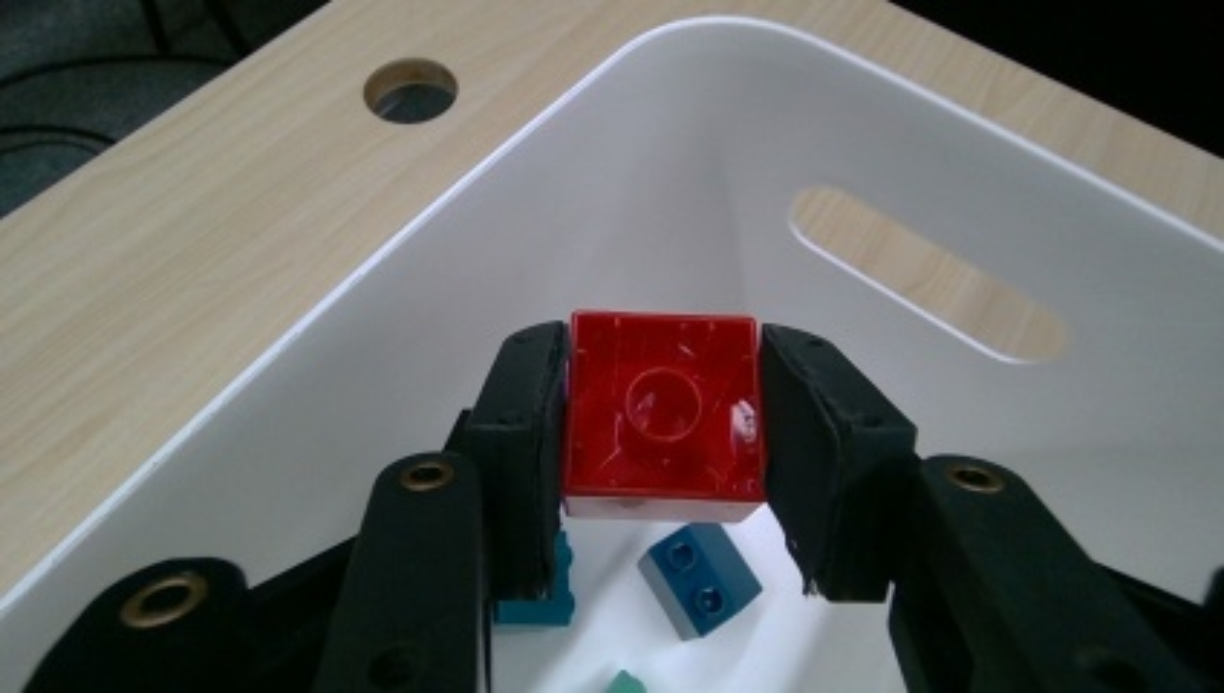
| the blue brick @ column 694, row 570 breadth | 3.0 centimetres |
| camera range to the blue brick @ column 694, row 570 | 20.6 centimetres |
